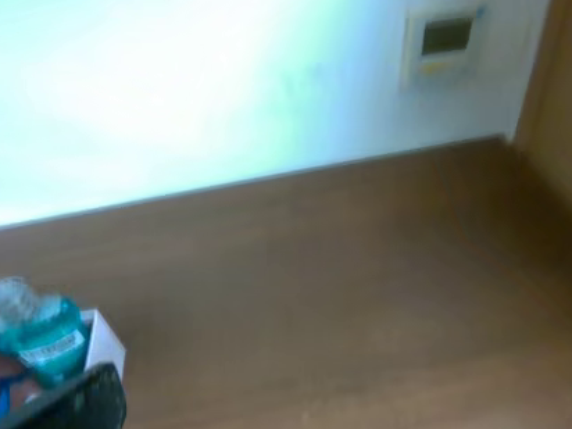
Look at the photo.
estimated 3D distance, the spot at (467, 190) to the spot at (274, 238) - 338 millimetres.
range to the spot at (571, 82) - 668 millimetres.
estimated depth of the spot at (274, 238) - 709 millimetres.
